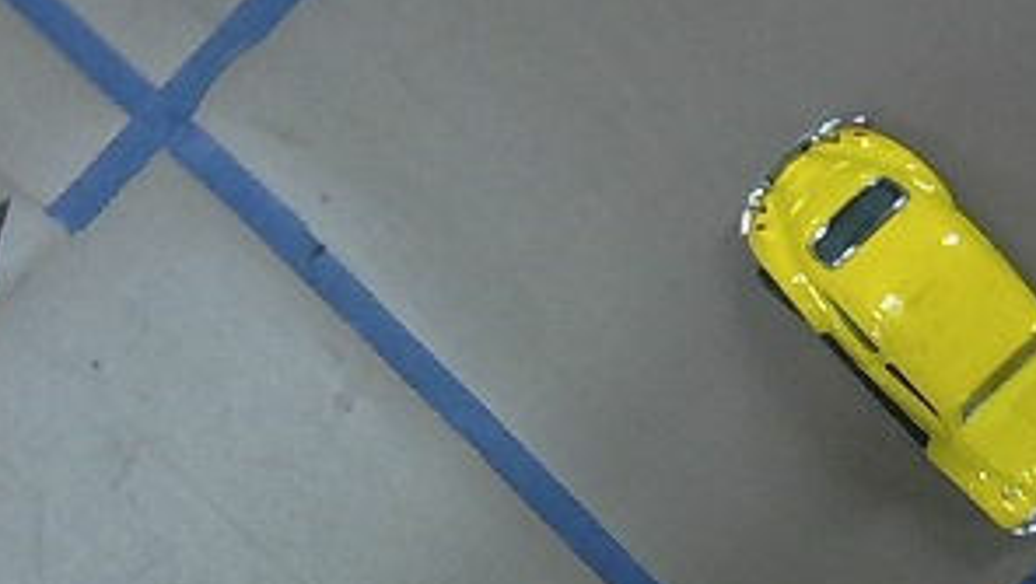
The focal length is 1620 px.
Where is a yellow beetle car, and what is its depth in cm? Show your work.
Position in the image: (1023, 414)
Edge pixels: (872, 386), (1005, 261)
Size in pixels = sqrt((1005 - 872)^2 + (386 - 261)^2) = 183 px
True size ≈ 4.2 cm
Depth = focal length * true size / size in pixels = 1620 * 4.2 / 183 = 37.2 cm
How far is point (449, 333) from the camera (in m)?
0.414
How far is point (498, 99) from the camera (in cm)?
40.8
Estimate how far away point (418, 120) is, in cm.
40.9
